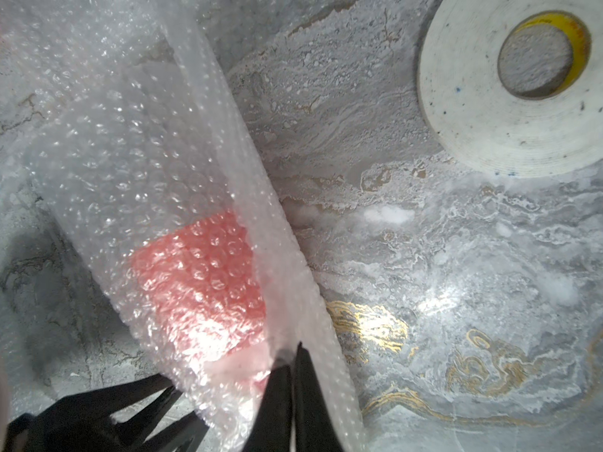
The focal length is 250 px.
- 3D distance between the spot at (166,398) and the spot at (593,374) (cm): 29.0
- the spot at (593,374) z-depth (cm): 16.4
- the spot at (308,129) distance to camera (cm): 18.5
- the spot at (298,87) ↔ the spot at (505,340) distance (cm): 21.8
